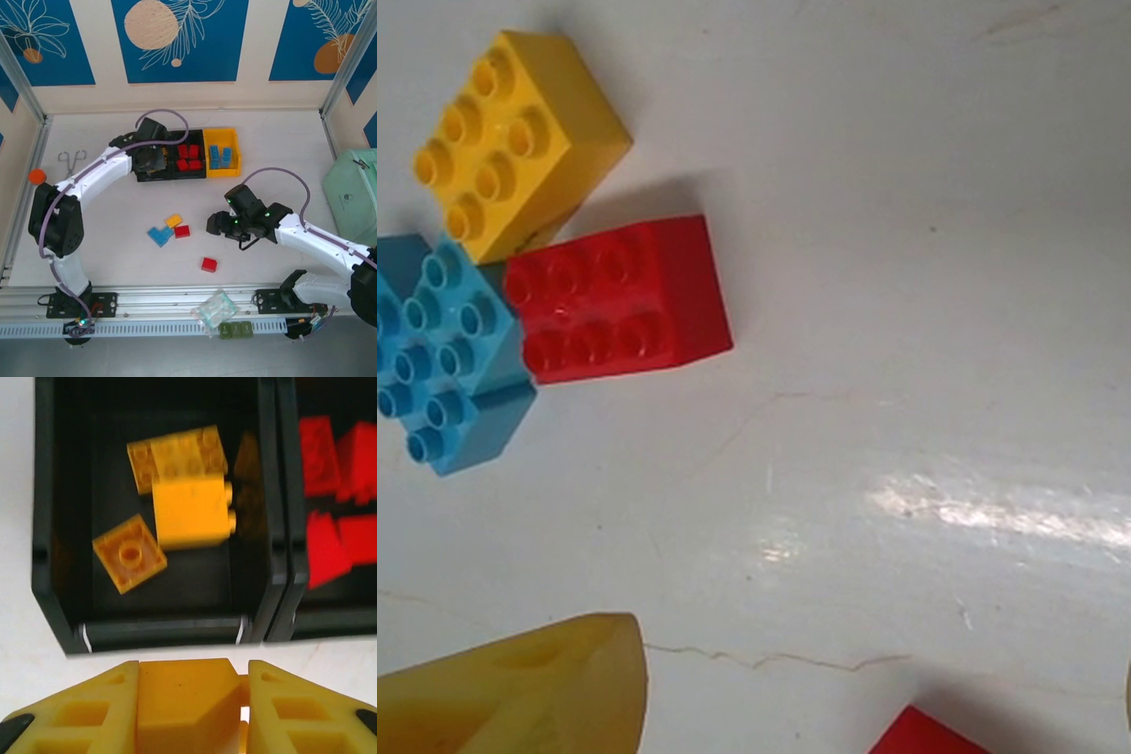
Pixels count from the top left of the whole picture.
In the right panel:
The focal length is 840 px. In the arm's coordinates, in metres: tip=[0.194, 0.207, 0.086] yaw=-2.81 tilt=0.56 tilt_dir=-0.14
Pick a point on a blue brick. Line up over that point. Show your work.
Blue brick: at (426, 348)
Spot straight below the gripper: (1080, 460)
Offset right in the image: about -0.173 m
Offset up in the image: about 0.007 m
Image right, in the arm's axes = (cos(yaw), sin(yaw)) = (cos(-2.81), sin(-2.81)) = (-0.946, -0.326)
Image up, in the arm's axes = (-sin(yaw), cos(yaw)) = (0.326, -0.946)
Move = offset right * image right + offset up * image up = -0.173 * (-0.946, -0.326) + 0.007 * (0.326, -0.946) = (0.166, 0.050) m
New position = tip + move = (0.194, 0.207) + (0.166, 0.050) = (0.360, 0.257) m
Distance to move = sqrt(0.166^2 + 0.050^2) = 0.173 m
Lined up already (within 0.02 m)? 0.173 >= 0.02, so no
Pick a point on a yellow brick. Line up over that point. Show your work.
Yellow brick: at (522, 140)
Spot straight below the gripper: (1080, 460)
Offset right in the image: about -0.123 m
Offset up in the image: about 0.059 m
Image right, in the arm's axes = (cos(yaw), sin(yaw)) = (cos(-2.81), sin(-2.81)) = (-0.946, -0.326)
Image up, in the arm's axes = (-sin(yaw), cos(yaw)) = (0.326, -0.946)
Move = offset right * image right + offset up * image up = -0.123 * (-0.946, -0.326) + 0.059 * (0.326, -0.946) = (0.136, -0.016) m
New position = tip + move = (0.194, 0.207) + (0.136, -0.016) = (0.330, 0.191) m
Distance to move = sqrt(0.136^2 + (-0.016)^2) = 0.137 m
Lined up already (within 0.02 m)? 0.137 >= 0.02, so no
